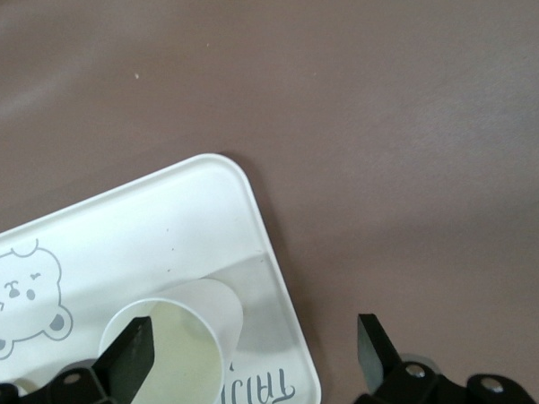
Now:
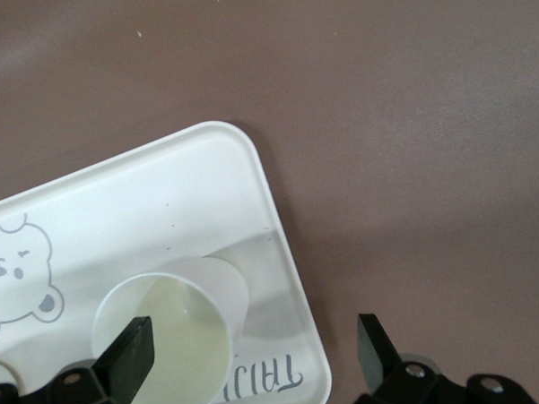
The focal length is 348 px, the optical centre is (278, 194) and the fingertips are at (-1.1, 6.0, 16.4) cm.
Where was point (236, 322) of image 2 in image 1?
[228, 341]
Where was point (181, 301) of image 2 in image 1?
[180, 321]
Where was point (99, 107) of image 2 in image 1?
[101, 142]
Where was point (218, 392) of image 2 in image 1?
[214, 403]
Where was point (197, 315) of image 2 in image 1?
[194, 334]
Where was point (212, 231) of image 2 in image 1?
[208, 254]
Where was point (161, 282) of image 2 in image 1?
[161, 305]
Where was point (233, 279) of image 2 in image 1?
[228, 299]
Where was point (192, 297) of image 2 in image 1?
[189, 319]
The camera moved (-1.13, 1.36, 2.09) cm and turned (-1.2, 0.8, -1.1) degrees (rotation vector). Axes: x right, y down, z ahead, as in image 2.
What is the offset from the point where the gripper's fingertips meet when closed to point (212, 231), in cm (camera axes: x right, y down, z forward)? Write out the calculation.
In image 1: (208, 254)
Lens distortion: small
Without the rotation = (208, 254) rotated by (1.2, -0.8, 1.1) degrees = (202, 245)
Parallax in y = 245 - 231 = 14 px
Pixels from centre = 245 - 194 = 51 px
Depth = (focal length * move down - pixels from centre * move ahead) / parallax = (348 * 1.36 - 51 * 2.09) / 14 = (473.28 - 106.59) / 14 = 366.69 / 14 = 26.2 cm
Right of the camera = (x - centre x) * depth / focal length = (212 - 278) * 26.2 / 348 = -5.0 cm
Down from the camera = (y - centre y) * depth / focal length = (231 - 194) * 26.2 / 348 = 2.8 cm
Offset = (right, down, depth) - fingertips = (-5.0, 2.8, 26.2) - (-1.1, 6.0, 16.4) = (-3.9, -3.2, 9.8) cm
Between the fingers? no
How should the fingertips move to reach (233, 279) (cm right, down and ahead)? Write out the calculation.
In image 1: (228, 299)
Lens distortion: small
Without the rotation = (228, 299) rotated by (1.2, -0.8, 1.1) degrees = (221, 290)
Parallax in x = 221 - 233 = -12 px
Pixels from centre = 221 - 278 = -57 px
Depth = (focal length * move right - pixels from centre * move ahead) / parallax = (348 * (-1.13) - (-57) * 2.09) / (-12) = (-393.24 - (-119.13)) / (-12) = -274.11 / (-12) = 22.8 cm
Right of the camera = (x - centre x) * depth / focal length = (233 - 278) * 22.8 / 348 = -2.9 cm
Down from the camera = (y - centre y) * depth / focal length = (279 - 194) * 22.8 / 348 = 5.6 cm
Offset = (right, down, depth) - fingertips = (-2.9, 5.6, 22.8) - (-1.1, 6.0, 16.4) = (-1.8, -0.4, 6.4) cm
Between the fingers? no
